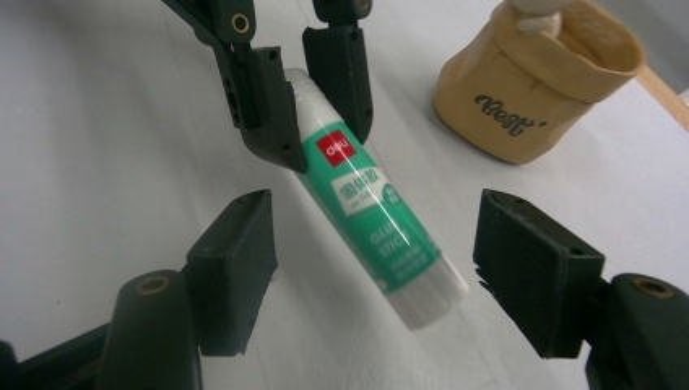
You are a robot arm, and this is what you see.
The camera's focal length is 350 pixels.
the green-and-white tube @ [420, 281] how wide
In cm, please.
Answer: Around 2.3 cm, I'd say.
